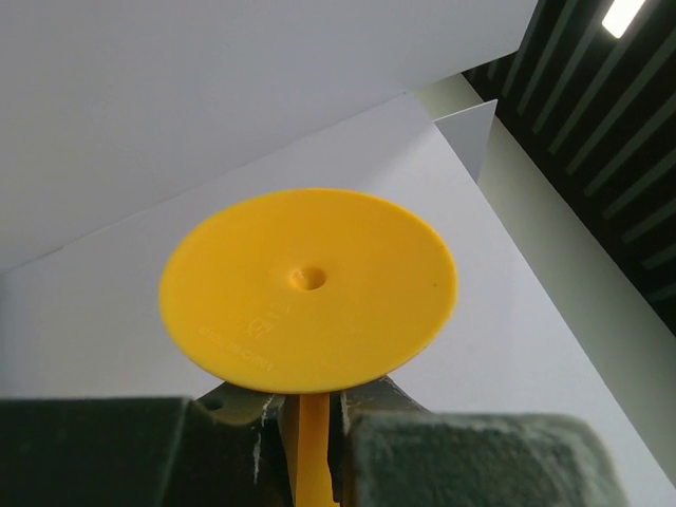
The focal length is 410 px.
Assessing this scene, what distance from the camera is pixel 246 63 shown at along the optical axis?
65.3 centimetres

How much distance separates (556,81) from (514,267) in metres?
1.573

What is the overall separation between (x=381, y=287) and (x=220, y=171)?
0.799 metres

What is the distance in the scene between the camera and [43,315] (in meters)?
0.765

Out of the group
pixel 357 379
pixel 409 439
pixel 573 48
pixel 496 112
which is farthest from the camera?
pixel 496 112

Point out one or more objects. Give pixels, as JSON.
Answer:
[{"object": "stem", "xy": [314, 444]}]

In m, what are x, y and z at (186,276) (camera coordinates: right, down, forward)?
(-0.040, 0.005, 0.104)

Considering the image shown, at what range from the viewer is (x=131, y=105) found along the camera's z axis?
2.052ft

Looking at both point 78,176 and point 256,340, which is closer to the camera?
point 256,340

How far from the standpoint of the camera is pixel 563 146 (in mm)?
2023

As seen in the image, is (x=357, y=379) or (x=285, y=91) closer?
(x=357, y=379)

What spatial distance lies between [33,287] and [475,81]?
2460 mm

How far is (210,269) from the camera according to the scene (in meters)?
0.106

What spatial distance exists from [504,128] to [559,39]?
632 millimetres

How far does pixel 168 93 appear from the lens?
635 mm

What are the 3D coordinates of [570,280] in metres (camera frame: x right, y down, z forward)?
(1.129, 0.116, 2.024)

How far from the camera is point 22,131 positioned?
1.920ft

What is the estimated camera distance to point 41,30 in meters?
0.494
